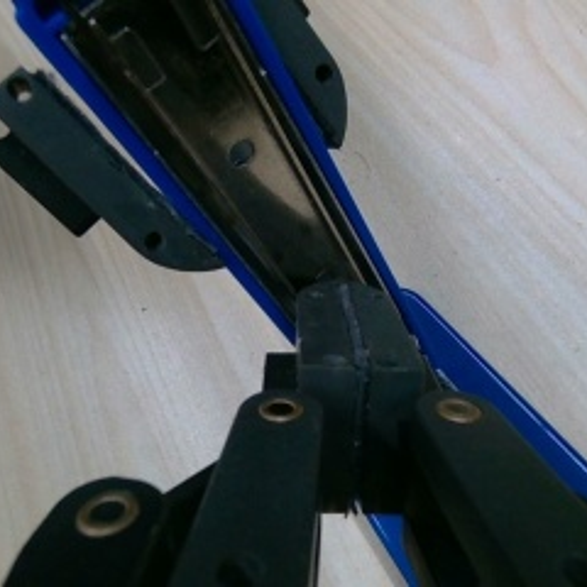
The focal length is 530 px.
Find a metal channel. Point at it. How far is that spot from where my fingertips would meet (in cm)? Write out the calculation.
Where the fingertips would meet: pixel (334, 324), depth ≈ 11.2 cm
Metal channel: pixel (165, 55), depth ≈ 7.3 cm
Ahead = object depth - fingertip depth = 7.3 - 11.2 = -3.9 cm
Right of the fingertips ≈ -2.6 cm
Down from the fingertips ≈ -3.9 cm
Total distance = √(ahead² + right² + down²) = √((-3.9)² + (-2.6)² + (-3.9)²) = 6.1 cm
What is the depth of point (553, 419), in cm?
14.7
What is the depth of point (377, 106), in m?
0.193
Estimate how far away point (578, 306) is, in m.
0.156
